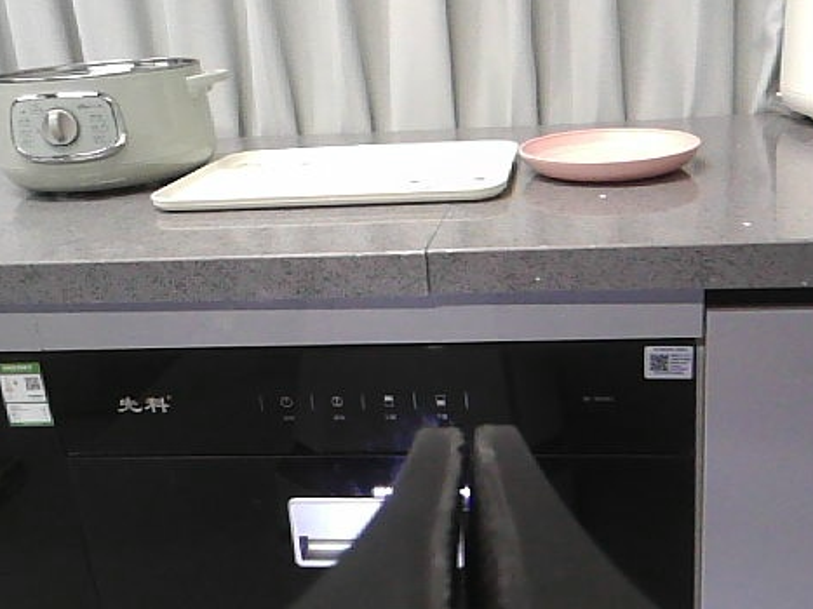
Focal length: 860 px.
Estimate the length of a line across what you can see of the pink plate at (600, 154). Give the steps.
Real size ≈ 18.0 cm
Opposite edges: (523, 158), (695, 150)
Size in the image = √((695 - 523)² + (158 - 150)²) = 172 px
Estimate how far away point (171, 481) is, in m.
0.837
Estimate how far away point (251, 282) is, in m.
0.741
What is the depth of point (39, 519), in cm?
86.6
